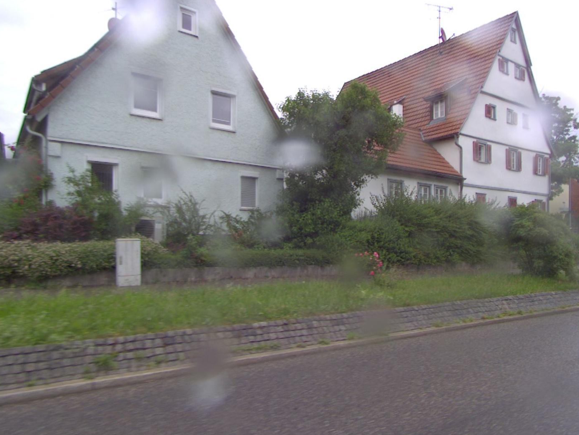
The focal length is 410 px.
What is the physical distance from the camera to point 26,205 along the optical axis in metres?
9.32

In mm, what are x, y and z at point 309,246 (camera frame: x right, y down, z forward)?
(589, 796, 11903)

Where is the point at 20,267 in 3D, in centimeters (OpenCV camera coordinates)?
(-529, 95, 793)

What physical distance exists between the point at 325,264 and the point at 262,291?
503cm

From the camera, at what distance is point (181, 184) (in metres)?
12.0

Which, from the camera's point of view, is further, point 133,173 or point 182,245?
point 133,173

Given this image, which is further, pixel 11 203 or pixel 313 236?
pixel 313 236

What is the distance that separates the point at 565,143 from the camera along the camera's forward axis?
97.4 ft

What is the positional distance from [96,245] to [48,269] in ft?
3.25

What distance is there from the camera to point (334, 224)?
12.4 metres

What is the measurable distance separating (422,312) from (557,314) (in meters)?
3.11

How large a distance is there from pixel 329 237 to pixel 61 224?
276 inches

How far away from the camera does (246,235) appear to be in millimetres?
11643

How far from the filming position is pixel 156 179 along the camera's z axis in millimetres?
11762

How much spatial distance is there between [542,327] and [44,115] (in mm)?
11370

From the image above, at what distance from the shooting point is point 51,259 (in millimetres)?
8069

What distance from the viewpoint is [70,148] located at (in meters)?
10.3

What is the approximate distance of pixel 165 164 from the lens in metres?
11.7

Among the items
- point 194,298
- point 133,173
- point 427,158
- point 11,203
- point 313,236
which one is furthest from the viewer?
point 427,158

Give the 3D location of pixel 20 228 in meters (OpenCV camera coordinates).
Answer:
(-5.74, 0.21, 8.61)

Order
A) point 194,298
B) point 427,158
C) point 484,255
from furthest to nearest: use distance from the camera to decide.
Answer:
1. point 427,158
2. point 484,255
3. point 194,298

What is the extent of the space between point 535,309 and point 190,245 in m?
7.52

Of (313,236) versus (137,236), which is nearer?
(137,236)
